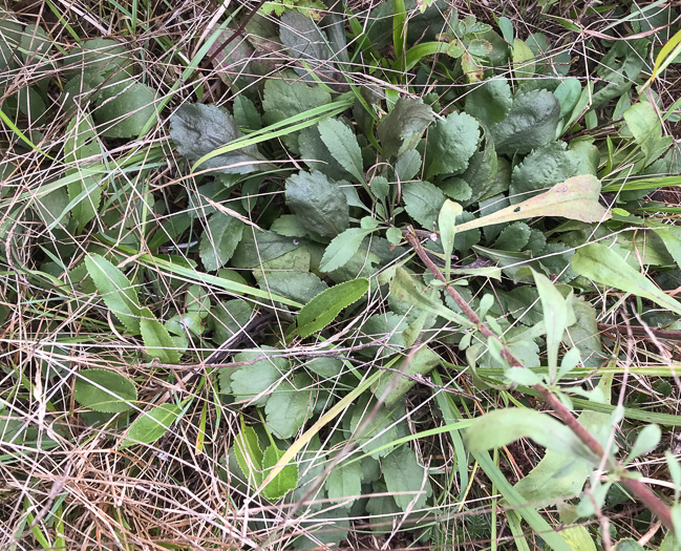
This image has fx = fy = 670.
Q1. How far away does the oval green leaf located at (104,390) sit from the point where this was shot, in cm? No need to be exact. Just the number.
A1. 38

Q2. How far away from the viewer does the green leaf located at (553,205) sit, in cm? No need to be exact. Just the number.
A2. 39

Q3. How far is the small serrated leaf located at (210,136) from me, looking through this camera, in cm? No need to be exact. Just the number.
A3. 39

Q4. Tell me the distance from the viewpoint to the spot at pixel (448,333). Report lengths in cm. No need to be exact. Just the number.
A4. 40

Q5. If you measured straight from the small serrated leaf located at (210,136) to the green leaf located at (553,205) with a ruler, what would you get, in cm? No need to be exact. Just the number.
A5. 20

